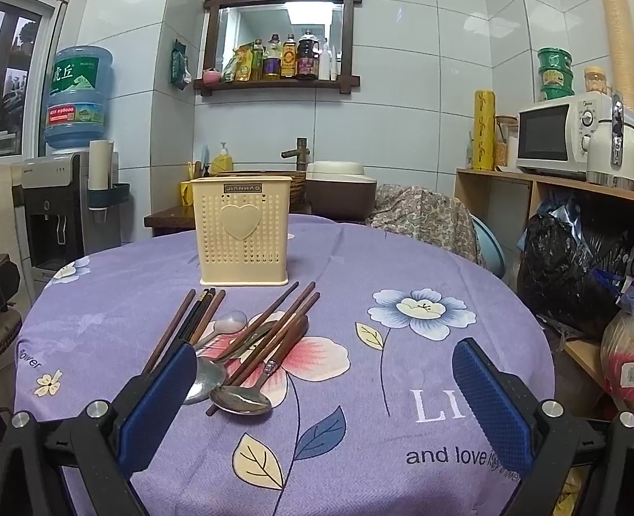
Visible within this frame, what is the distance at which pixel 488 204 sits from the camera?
141.6 centimetres

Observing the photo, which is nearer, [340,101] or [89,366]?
[89,366]

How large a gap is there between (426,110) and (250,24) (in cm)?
96.2

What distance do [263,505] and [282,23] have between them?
1.688 metres

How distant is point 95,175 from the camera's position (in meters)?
0.847

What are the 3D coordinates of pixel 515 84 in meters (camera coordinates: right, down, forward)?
(0.881, -0.767, 1.066)

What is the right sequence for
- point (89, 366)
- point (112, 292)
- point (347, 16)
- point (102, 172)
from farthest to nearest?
1. point (347, 16)
2. point (102, 172)
3. point (112, 292)
4. point (89, 366)

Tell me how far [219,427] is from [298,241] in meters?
0.526

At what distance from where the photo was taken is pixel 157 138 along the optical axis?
1.072 m

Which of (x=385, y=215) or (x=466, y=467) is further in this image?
(x=385, y=215)

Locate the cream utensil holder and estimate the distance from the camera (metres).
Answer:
[243,232], 0.439 metres

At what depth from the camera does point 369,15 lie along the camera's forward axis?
3.935 feet

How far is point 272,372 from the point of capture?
270mm

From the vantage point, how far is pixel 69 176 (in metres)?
0.780

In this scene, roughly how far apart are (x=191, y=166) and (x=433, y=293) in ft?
4.280

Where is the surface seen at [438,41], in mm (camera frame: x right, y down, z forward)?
(591, -1059, 1218)

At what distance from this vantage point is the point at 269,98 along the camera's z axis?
4.409ft

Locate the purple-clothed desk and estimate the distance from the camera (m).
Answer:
[375,486], 0.157 m

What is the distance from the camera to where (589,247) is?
57.8 centimetres
